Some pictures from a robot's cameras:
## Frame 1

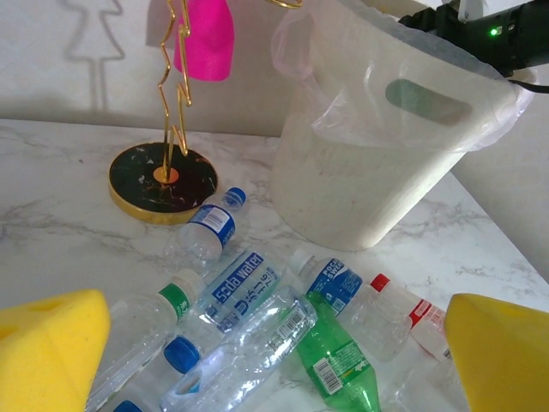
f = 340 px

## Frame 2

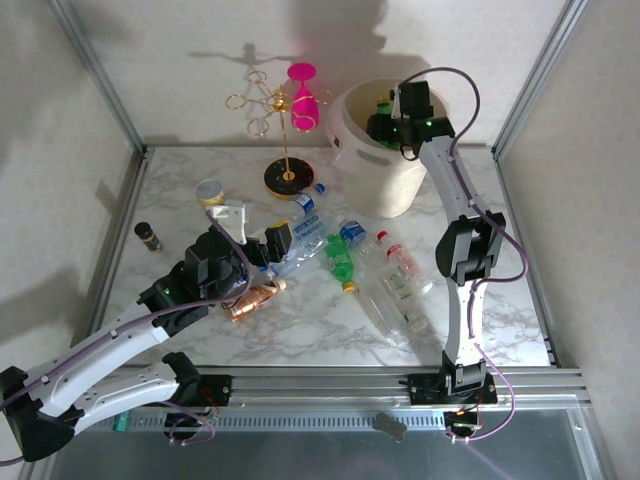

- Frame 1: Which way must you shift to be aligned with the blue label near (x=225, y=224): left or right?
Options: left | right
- left
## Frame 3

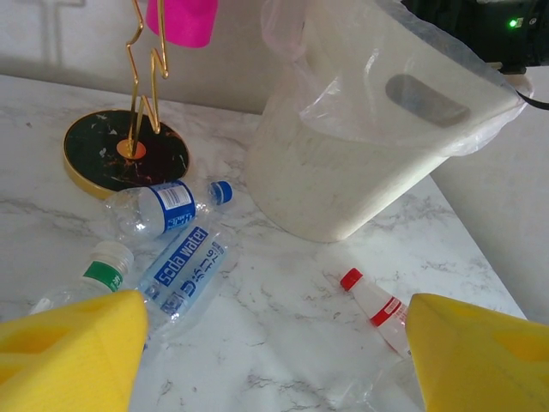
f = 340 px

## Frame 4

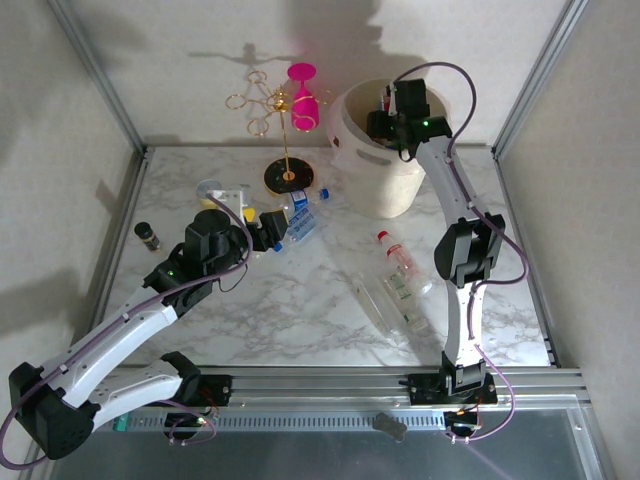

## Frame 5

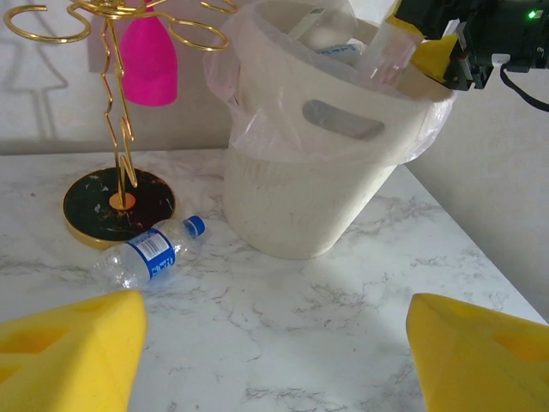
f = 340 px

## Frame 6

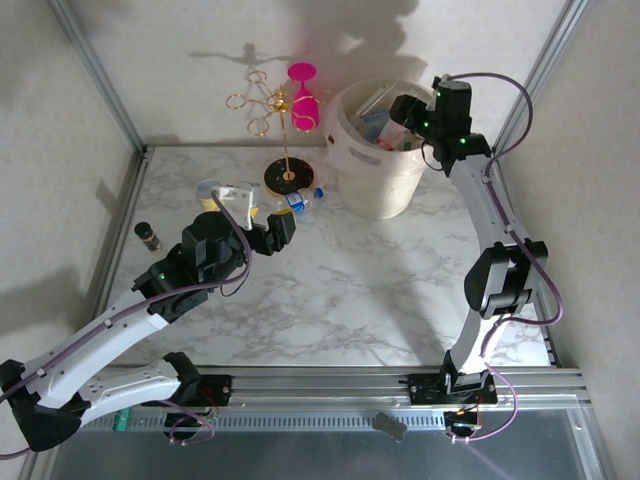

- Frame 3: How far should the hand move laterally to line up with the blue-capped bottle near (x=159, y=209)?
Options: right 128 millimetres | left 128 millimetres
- left 128 millimetres
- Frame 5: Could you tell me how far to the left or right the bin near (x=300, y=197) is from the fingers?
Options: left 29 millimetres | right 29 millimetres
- right 29 millimetres
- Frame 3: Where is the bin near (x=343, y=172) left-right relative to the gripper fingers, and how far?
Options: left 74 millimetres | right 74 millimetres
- right 74 millimetres
